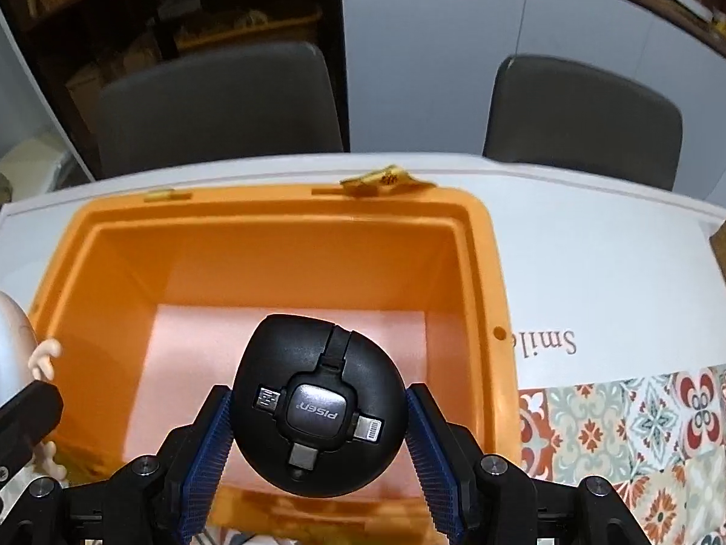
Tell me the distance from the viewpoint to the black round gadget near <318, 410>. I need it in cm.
~10.1 cm.
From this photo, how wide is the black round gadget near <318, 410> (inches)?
~2.1 in.
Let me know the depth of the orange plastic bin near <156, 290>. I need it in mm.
~324 mm.
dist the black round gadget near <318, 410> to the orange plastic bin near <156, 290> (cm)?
~27.2 cm.
